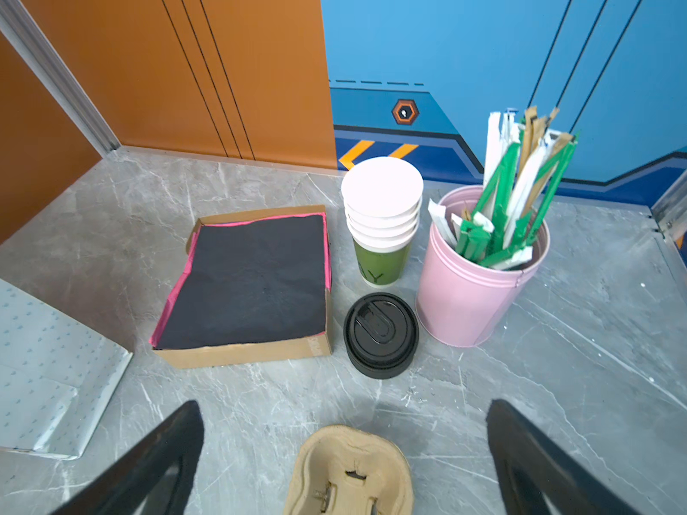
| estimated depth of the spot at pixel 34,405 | 28.3 centimeters |
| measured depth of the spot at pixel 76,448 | 33.1 centimeters |
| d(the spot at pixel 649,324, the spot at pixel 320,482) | 43.7 centimeters |
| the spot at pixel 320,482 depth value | 27.7 centimeters |
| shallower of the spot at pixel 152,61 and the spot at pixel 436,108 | the spot at pixel 436,108 |
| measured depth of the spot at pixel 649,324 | 36.7 centimeters |
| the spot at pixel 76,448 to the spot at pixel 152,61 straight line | 61.1 centimeters |
